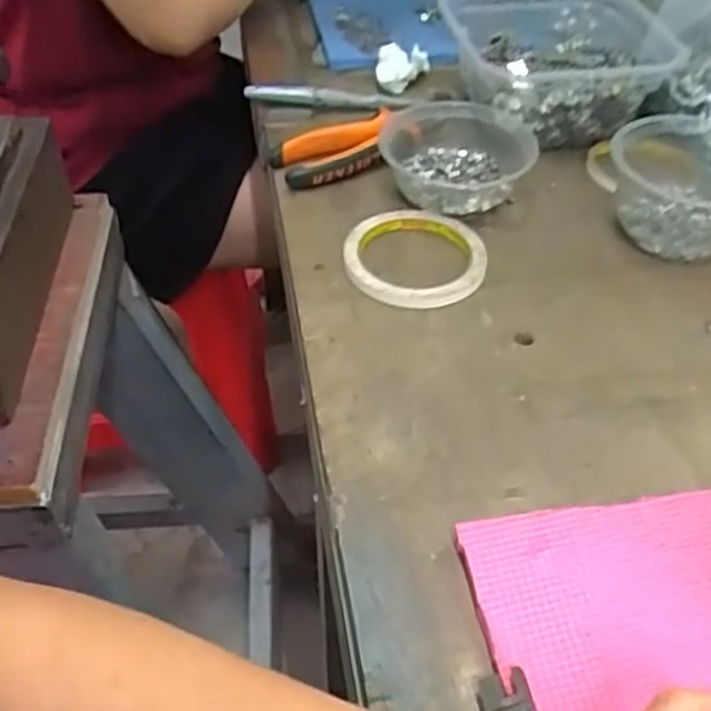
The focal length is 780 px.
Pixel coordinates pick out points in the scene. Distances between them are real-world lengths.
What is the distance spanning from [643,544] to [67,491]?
0.348 metres

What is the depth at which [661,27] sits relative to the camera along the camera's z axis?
25.83 inches

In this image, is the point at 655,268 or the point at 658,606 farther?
the point at 655,268

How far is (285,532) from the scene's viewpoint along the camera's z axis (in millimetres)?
1168

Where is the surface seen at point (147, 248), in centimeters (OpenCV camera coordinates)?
(-23.4, -12.0, 88.7)

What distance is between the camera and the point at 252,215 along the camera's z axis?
83.7 centimetres

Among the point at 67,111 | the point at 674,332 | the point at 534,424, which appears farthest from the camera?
the point at 67,111

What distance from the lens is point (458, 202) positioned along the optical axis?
0.563 m

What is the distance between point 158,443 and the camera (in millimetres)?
858

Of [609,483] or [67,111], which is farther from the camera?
[67,111]

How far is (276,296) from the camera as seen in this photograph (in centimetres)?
155.9

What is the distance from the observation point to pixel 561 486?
0.416 metres

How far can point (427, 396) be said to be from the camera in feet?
1.511

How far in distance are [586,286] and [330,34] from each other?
0.399 metres

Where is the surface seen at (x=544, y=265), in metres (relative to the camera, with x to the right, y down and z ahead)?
(0.132, -0.063, 0.546)

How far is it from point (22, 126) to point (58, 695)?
1.390ft

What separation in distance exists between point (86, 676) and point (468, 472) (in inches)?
8.57

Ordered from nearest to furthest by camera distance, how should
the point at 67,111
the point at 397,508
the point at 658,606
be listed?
the point at 658,606 < the point at 397,508 < the point at 67,111

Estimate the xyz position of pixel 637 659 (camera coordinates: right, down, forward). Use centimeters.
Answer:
(12.3, 13.3, 33.7)

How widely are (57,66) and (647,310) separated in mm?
693

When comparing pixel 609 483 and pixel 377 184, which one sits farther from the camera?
pixel 377 184

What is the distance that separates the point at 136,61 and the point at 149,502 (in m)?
0.539

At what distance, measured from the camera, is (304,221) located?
570mm
